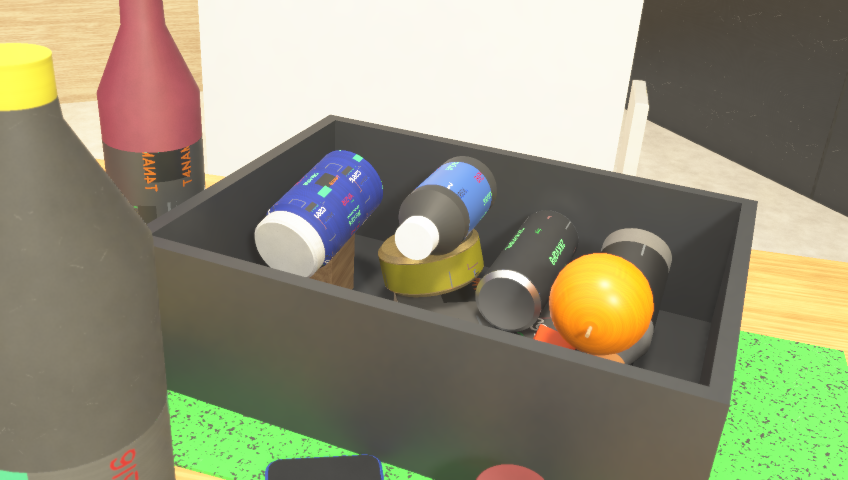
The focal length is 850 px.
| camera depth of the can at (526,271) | 25.6 inches |
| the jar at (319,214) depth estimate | 25.6 inches |
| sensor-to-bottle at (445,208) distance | 25.1 inches |
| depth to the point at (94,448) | 13.5 inches |
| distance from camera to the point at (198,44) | 137.7 inches |
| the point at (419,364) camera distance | 20.8 inches |
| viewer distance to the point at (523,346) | 19.5 inches |
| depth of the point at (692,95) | 133.0 inches |
